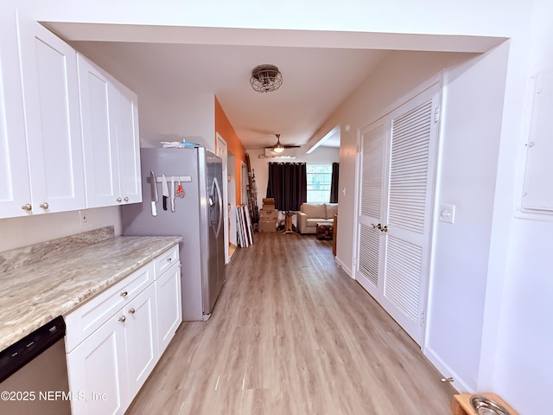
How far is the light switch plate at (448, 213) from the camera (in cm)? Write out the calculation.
Edge pixels: (447, 204), (447, 222)
Physical span ≈ 12.9 cm
Span in pixels = 222 − 204 = 18 px
Focal length ≈ 220 px
Distance from the camera = focal length × physical span ÷ span in pixels = 220 × 12.9 ÷ 18 = 157.7 cm
